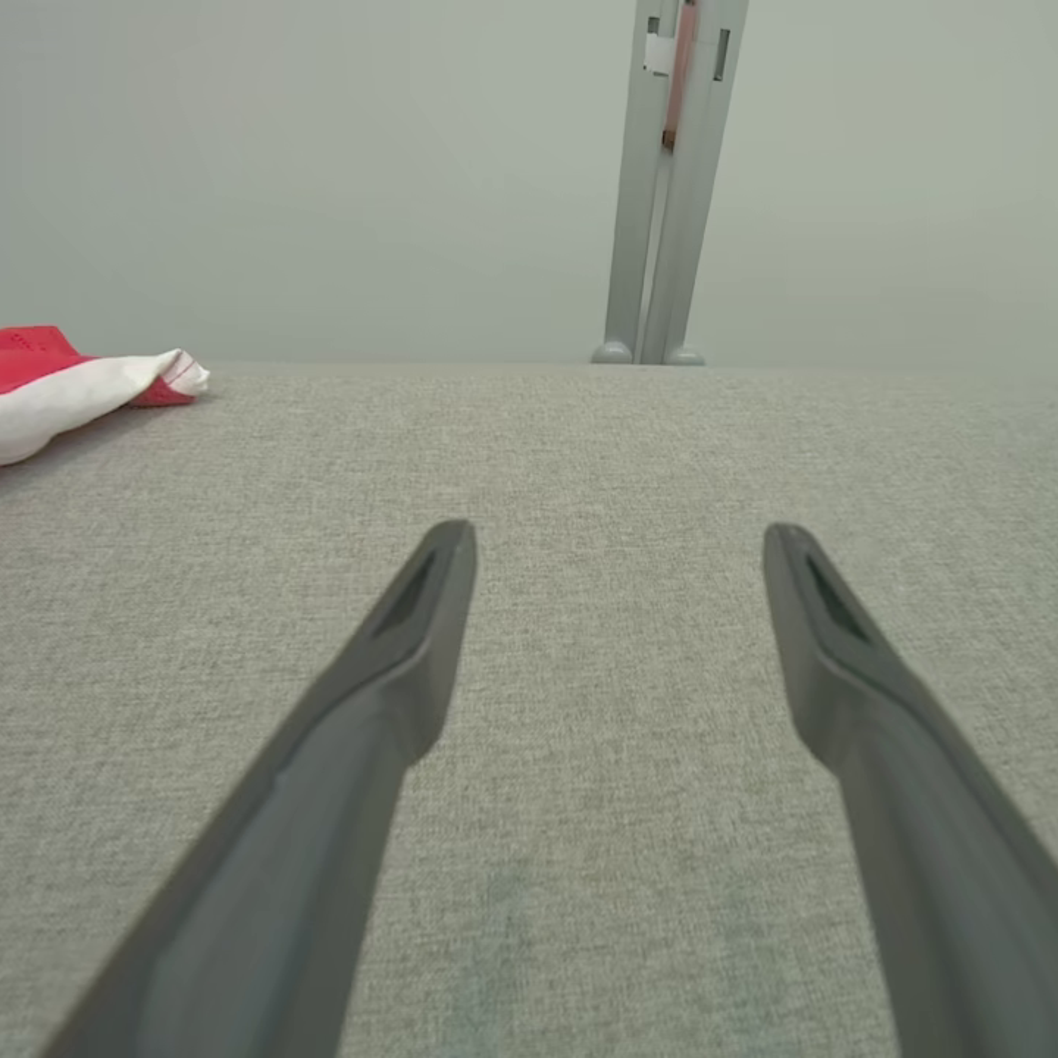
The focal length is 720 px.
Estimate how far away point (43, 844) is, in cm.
14.7
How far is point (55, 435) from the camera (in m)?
0.250
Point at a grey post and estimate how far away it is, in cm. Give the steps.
Location: (686, 178)
Edges: (620, 175), (711, 186)
Apparent size = √((711 - 620)² + (186 - 175)²) = 92 px
Physical size ≈ 7.7 cm
Distance from the camera = focal length · physical size / apparent size = 720 · 7.7 / 92 = 60.3 cm
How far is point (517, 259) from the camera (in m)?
0.621
